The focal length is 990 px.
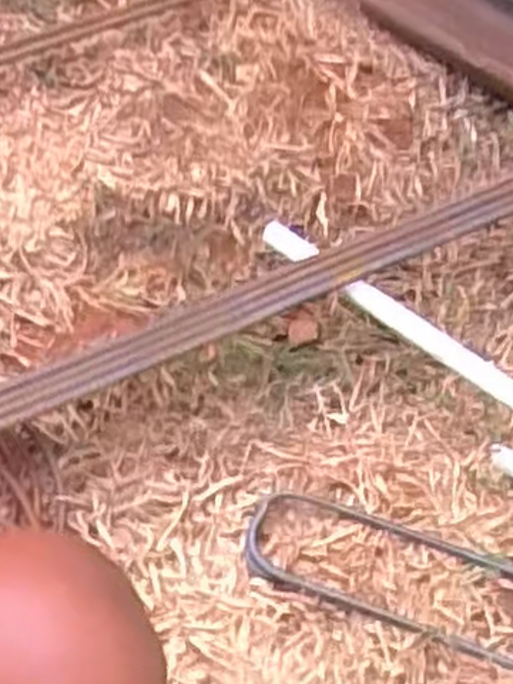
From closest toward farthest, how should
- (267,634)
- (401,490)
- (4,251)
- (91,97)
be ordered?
1. (267,634)
2. (401,490)
3. (4,251)
4. (91,97)

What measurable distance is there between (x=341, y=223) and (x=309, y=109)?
6.00 inches

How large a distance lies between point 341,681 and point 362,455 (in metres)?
0.209

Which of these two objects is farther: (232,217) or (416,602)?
(232,217)

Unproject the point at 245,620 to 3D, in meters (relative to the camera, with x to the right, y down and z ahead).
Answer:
(-0.008, 0.217, 0.768)

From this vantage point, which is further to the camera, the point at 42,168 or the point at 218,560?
the point at 42,168

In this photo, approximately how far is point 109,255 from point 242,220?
143 millimetres

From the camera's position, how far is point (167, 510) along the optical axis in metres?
0.843

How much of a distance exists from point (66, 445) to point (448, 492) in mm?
338

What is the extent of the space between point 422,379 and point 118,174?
0.381 m

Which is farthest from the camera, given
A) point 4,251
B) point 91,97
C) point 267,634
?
point 91,97

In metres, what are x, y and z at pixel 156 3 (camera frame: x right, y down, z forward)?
(-0.117, -0.399, 1.177)

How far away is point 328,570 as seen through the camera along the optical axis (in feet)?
2.612

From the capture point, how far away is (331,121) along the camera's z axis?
109.0cm

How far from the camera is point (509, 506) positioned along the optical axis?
2.727 ft

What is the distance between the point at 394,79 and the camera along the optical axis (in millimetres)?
1108

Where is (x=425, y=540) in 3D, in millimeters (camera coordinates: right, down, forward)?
(140, 165, 812)

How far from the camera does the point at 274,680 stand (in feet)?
2.410

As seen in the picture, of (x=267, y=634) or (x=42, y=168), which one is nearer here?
(x=267, y=634)

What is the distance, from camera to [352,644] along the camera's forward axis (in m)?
0.758

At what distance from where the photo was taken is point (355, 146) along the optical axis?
3.622 feet

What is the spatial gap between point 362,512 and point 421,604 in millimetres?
92

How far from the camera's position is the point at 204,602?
0.779 m
